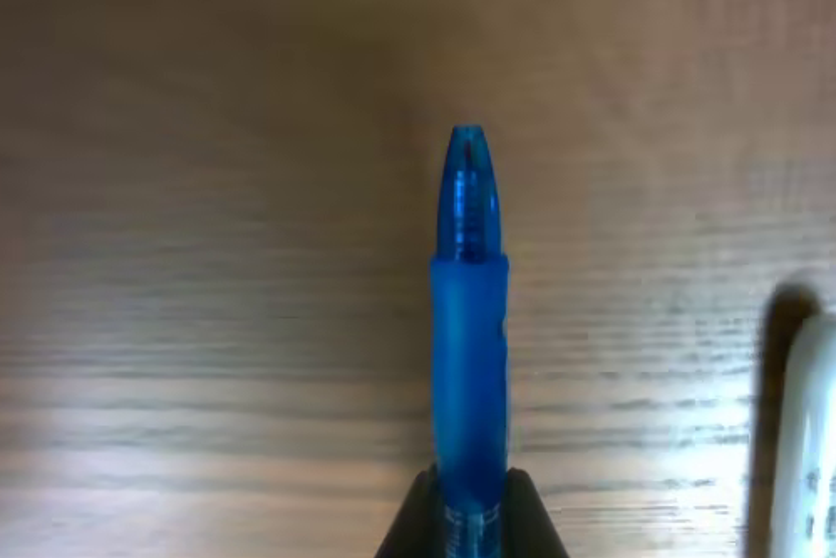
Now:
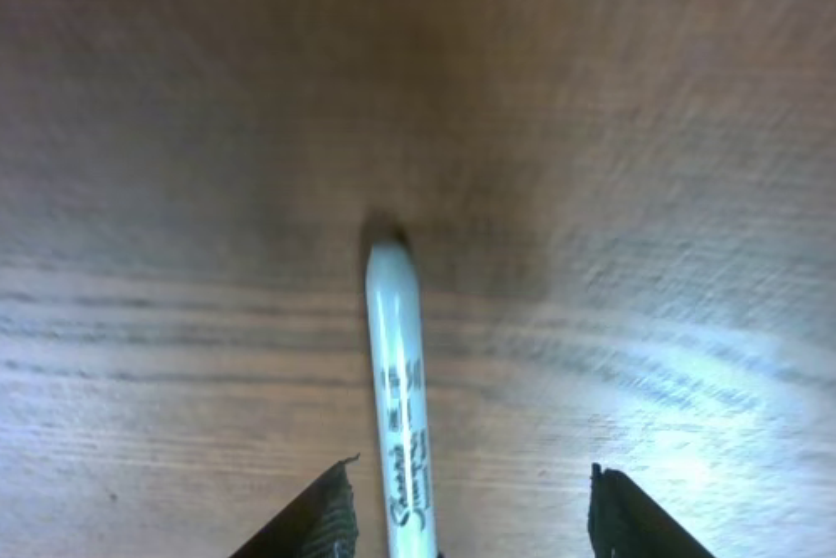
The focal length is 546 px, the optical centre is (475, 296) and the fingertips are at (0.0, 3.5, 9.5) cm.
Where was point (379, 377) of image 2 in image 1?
[802, 480]
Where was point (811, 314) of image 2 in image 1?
out of view
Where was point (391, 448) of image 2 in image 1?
out of view
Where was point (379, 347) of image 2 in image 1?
[812, 448]
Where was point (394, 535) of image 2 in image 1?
out of view
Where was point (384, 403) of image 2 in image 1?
[802, 507]
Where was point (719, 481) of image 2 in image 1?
out of view
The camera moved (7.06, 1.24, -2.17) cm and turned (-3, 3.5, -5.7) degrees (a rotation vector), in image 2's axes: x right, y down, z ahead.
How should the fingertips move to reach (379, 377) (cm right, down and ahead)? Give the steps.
In image 1: (802, 480)
Lens distortion: small
With the camera's turn undone = (802, 480) rotated by (3, -3.5, 5.7) degrees = (736, 472)
Shift in x = 736 - 379 = 357 px
Pixels from centre = 736 - 475 = 261 px
Depth = (focal length * move right - pixels from centre * move ahead) / shift = (546 * 7.06 - 261 * (-2.17)) / 357 = (3854.76 - (-566.37)) / 357 = 4421.13 / 357 = 12.4 cm
Right of the camera = (x - centre x) * depth / focal length = (379 - 475) * 12.4 / 546 = -2.2 cm
Down from the camera = (y - centre y) * depth / focal length = (377 - 296) * 12.4 / 546 = 1.8 cm
From the fingertips = (right, down, depth) - fingertips = (-2.2, 1.8, 12.4) - (0.0, 3.5, 9.5) = (-2.2, -1.7, 2.9) cm
Between the fingers? no
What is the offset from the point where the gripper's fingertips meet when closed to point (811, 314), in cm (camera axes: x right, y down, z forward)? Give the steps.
In image 1: out of view, so can't triangulate
Depth by eye ~ 12.0 cm
Right of the camera = (x - centre x) * depth / focal length = (811 - 475) * 12.0 / 546 = 7.4 cm
Down from the camera = (y - centre y) * depth / focal length = (314 - 296) * 12.0 / 546 = 0.4 cm
From the fingertips = (right, down, depth) - fingertips = (7.4, 0.4, 12.0) - (0.0, 3.5, 9.5) = (7.4, -3.1, 2.5) cm
Between the fingers? no
